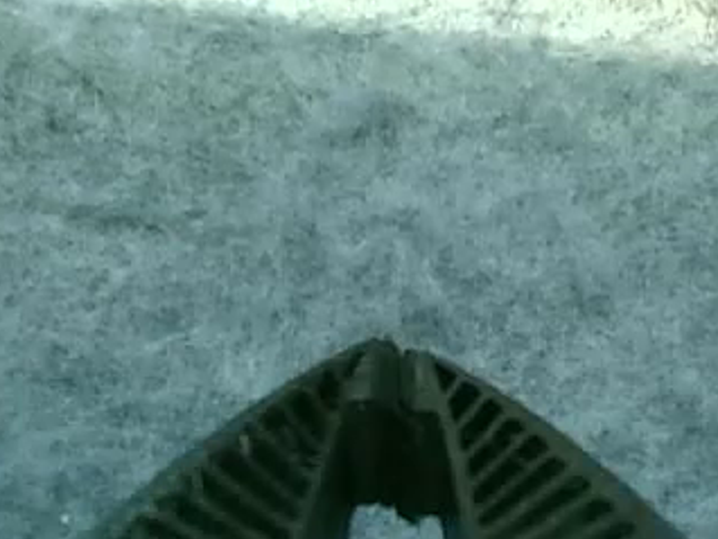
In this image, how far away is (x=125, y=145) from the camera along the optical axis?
183 mm

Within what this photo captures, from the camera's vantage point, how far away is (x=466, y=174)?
17.8 cm

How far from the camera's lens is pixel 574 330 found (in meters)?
0.168

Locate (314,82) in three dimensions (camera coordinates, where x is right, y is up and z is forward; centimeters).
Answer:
(-0.8, 3.4, 18.6)

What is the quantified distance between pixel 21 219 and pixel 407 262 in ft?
0.217

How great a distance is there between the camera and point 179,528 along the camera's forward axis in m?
0.097

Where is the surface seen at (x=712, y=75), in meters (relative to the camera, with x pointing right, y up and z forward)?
(0.066, 0.036, 0.183)

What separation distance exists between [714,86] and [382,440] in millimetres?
105

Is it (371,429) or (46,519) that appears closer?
(371,429)

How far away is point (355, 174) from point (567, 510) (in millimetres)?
94

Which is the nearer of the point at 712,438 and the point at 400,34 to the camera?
the point at 712,438

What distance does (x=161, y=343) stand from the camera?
17.1cm

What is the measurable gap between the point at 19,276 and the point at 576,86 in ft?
0.335

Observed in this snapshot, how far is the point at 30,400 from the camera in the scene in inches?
6.67

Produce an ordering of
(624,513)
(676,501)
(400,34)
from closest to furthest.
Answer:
(624,513), (676,501), (400,34)

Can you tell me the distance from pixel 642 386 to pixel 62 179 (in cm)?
10.5

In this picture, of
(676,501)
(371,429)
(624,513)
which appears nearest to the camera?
(624,513)

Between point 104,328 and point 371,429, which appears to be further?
point 104,328

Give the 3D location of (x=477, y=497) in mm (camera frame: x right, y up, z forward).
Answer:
(12, -22, 101)

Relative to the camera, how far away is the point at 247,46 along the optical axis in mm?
189

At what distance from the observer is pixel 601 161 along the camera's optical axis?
178mm

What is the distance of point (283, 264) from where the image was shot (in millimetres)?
174

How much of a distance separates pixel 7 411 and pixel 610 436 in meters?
0.095
